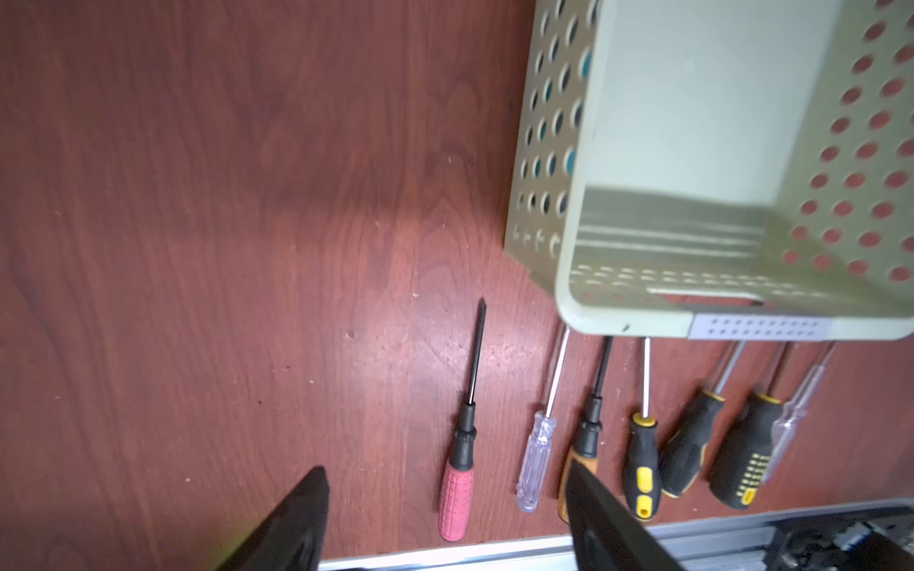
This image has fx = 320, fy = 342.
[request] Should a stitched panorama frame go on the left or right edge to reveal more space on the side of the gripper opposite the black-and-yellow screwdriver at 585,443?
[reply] left
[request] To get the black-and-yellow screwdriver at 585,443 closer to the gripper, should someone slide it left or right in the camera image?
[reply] left
